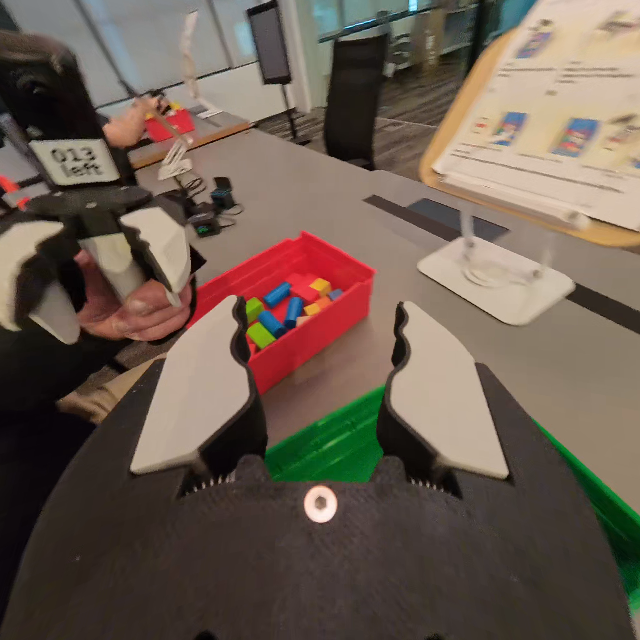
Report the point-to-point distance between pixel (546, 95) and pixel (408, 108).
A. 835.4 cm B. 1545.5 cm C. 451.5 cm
C.
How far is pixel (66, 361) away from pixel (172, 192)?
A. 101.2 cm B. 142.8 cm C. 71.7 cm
A.
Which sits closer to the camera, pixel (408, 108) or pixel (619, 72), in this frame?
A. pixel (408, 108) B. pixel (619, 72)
B.
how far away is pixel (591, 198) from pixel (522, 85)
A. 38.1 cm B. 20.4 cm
B.
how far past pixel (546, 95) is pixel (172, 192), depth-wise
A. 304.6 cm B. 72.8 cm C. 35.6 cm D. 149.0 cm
B.
